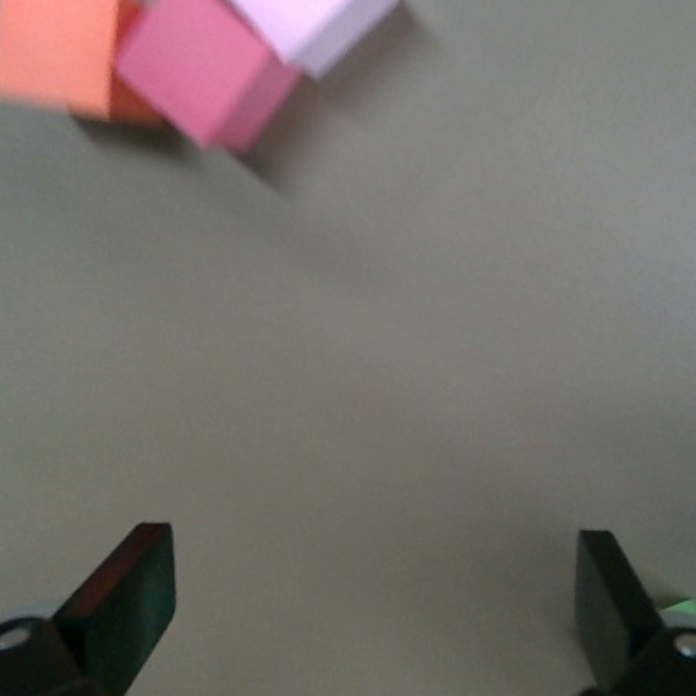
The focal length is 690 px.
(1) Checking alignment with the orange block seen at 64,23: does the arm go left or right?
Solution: Left.
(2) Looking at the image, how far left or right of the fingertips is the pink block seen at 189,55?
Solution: Left by 10.1 centimetres.
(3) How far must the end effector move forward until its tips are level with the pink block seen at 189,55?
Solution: 17.8 centimetres.
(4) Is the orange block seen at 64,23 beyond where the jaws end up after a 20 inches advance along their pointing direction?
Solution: No.
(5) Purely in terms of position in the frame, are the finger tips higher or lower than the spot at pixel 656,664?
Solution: Higher.
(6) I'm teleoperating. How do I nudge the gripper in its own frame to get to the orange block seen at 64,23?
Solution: Left by 16.4 centimetres, up by 18.5 centimetres, forward by 18.4 centimetres.
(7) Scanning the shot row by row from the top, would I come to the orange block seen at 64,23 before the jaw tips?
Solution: Yes.
